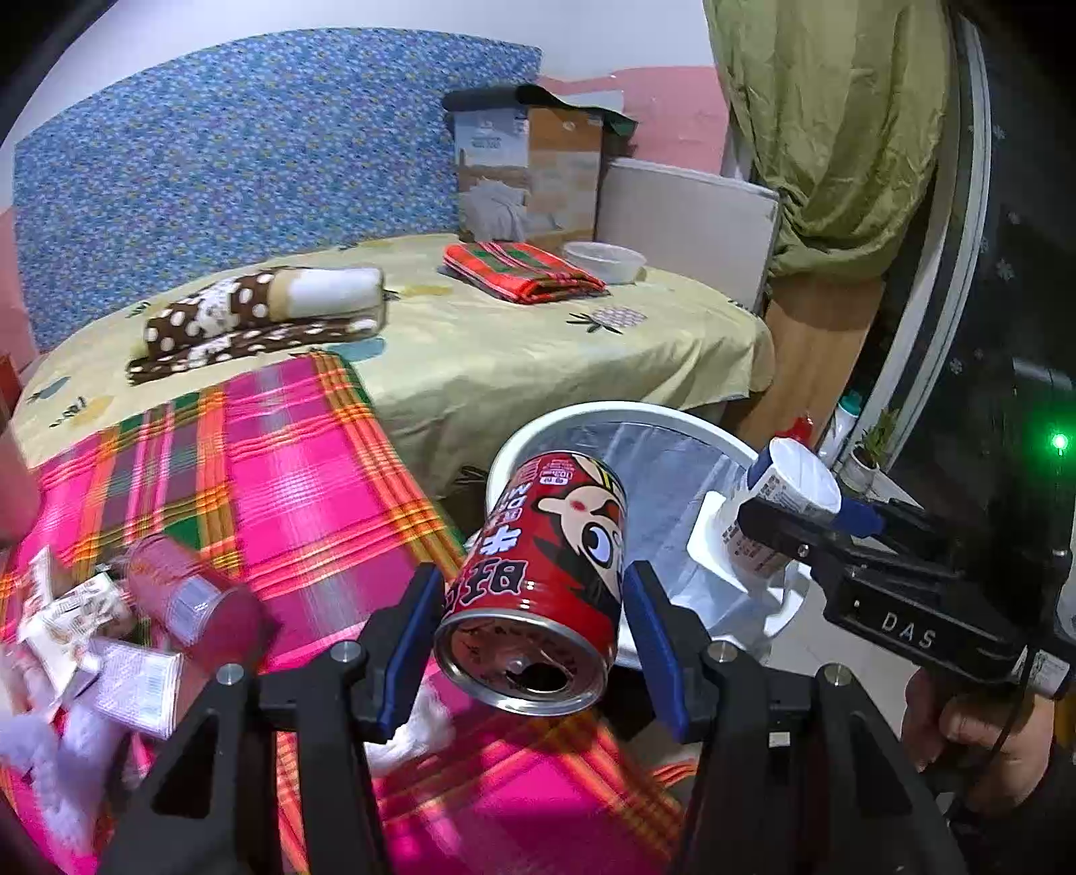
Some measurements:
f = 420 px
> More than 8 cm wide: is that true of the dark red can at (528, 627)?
Nope.
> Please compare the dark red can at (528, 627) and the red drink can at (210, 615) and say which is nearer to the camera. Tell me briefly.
The dark red can sits closer.
